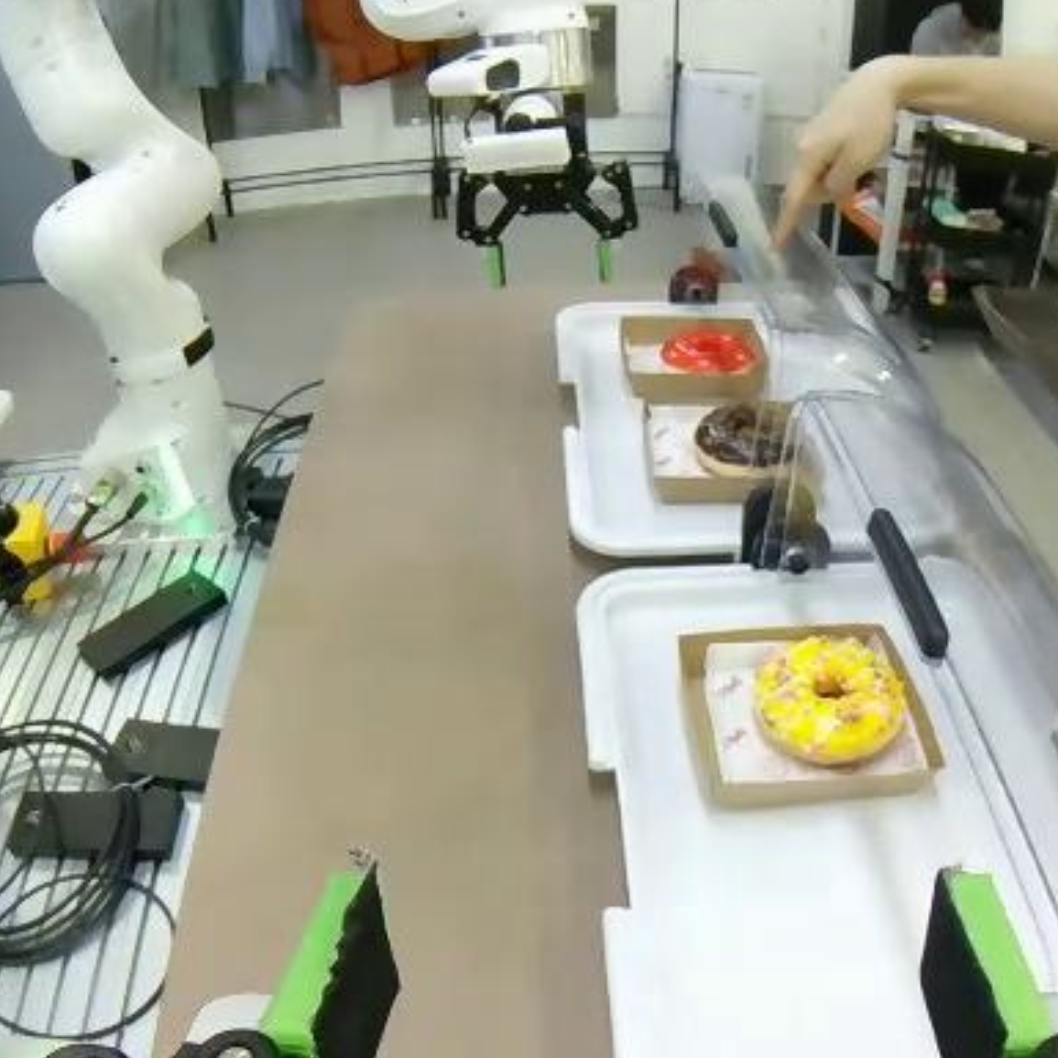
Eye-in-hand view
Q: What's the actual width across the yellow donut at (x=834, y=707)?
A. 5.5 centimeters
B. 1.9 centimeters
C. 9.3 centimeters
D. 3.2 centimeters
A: C
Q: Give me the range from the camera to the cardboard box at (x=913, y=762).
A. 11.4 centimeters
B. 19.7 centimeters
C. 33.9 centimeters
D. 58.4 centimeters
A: D
